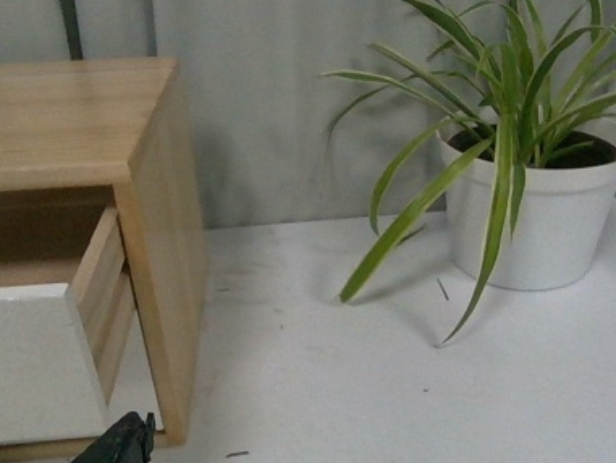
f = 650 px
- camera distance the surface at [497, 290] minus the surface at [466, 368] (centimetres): 10
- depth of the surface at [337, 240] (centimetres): 71
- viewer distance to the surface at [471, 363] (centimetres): 52
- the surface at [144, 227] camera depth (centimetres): 37
